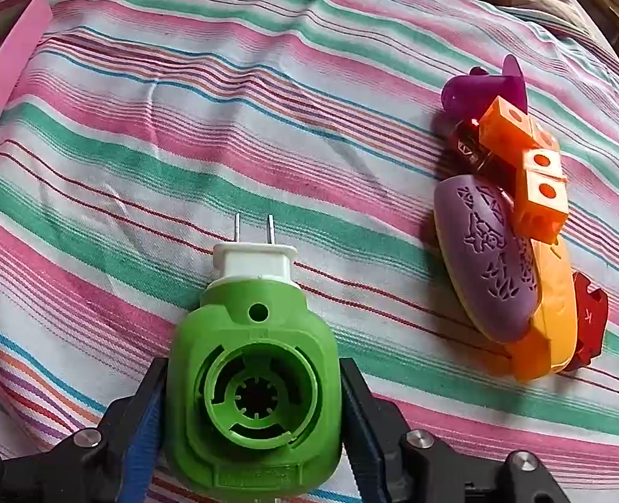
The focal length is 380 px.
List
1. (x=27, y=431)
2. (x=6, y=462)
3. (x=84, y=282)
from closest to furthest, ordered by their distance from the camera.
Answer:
(x=6, y=462)
(x=27, y=431)
(x=84, y=282)

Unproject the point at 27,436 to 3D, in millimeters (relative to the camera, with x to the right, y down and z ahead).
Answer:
(-96, 65, 91)

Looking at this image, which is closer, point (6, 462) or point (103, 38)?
point (6, 462)

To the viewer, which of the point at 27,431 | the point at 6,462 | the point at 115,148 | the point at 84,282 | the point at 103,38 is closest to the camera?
the point at 6,462

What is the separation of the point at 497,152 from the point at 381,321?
0.096m

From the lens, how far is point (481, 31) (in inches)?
10.00

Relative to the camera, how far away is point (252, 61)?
189 millimetres

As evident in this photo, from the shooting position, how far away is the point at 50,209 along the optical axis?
130mm

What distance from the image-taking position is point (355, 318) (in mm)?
139

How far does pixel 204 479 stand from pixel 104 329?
0.224 ft

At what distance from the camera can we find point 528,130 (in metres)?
0.144

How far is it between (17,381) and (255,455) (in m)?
0.080

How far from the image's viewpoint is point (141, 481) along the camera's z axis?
69mm

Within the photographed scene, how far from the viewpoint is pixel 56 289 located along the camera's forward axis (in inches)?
4.60

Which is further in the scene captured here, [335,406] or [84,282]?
[84,282]

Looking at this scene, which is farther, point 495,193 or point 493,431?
point 495,193

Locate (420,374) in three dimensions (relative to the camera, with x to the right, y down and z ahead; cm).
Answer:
(4.4, 4.6, 13.3)

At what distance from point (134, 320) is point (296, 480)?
0.261 ft

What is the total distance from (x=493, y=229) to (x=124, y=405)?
142 millimetres

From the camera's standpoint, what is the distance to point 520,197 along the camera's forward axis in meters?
0.137

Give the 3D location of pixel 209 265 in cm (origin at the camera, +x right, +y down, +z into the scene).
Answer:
(-3.7, 0.5, 13.6)

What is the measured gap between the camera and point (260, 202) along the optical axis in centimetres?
15.3

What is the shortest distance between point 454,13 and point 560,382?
0.954 feet
